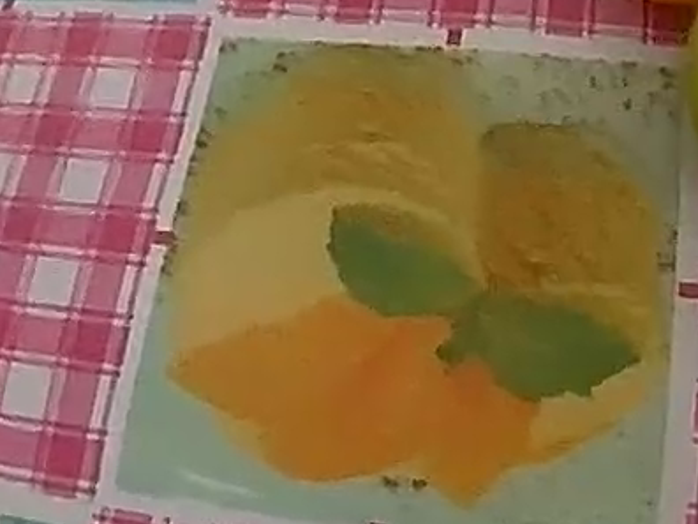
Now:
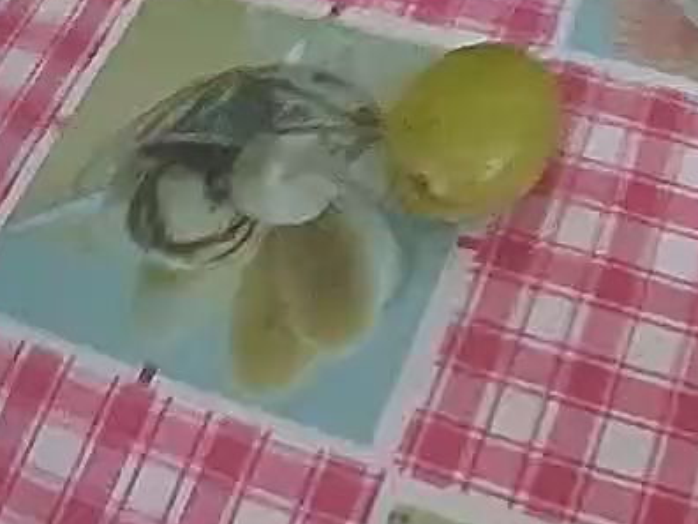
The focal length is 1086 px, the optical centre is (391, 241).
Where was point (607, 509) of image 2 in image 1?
[407, 3]
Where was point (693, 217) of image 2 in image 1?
out of view
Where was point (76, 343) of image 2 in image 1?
out of view
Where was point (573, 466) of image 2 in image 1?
out of view
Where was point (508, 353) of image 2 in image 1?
out of view
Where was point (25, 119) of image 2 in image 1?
out of view
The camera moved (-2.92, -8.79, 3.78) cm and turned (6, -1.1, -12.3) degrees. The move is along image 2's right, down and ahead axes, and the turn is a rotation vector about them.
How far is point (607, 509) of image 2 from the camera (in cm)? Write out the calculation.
Match in image 1: (407, 3)
Lens distortion: too large to triangulate
Depth by eye ≈ 23.1 cm
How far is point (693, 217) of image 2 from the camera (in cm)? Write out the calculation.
Match in image 1: out of view, so can't triangulate
Depth by eye ≈ 26.8 cm
